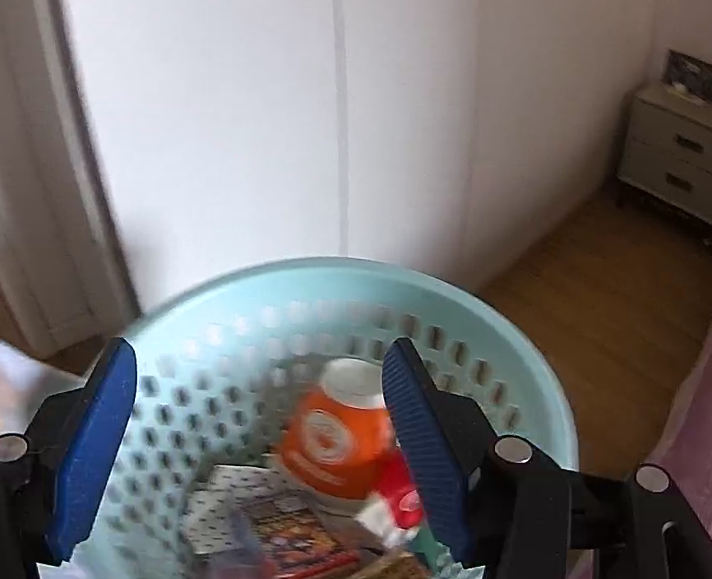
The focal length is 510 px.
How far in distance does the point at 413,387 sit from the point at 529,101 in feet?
3.768

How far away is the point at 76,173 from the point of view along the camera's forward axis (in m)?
0.496

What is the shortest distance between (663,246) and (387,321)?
1599mm

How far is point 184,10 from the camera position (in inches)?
17.50

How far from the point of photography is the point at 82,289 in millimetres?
1163

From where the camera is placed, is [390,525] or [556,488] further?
[390,525]

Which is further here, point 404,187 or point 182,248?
point 404,187

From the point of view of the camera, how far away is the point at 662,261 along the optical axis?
1.493 meters

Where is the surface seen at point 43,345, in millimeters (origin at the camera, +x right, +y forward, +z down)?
(-811, 1158, 171)

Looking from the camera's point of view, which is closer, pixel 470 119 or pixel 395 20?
pixel 395 20

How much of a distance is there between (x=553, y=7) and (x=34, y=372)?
120.8cm

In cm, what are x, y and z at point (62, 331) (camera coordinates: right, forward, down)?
(-75.9, 117.8, 12.8)

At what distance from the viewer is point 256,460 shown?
0.418 meters

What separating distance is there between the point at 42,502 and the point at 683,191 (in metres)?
1.963

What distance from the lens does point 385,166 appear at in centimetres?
82.0

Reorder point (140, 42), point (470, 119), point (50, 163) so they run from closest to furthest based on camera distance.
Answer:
point (140, 42) → point (50, 163) → point (470, 119)

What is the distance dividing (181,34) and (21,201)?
2.433 feet

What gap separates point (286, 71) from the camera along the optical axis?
0.583 meters

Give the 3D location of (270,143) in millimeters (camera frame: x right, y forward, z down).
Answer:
(-106, 622, -185)

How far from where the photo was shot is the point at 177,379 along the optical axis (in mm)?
322

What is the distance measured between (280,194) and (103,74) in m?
0.307

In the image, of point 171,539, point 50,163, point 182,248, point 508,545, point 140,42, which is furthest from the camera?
point 50,163

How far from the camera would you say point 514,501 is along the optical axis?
0.233ft
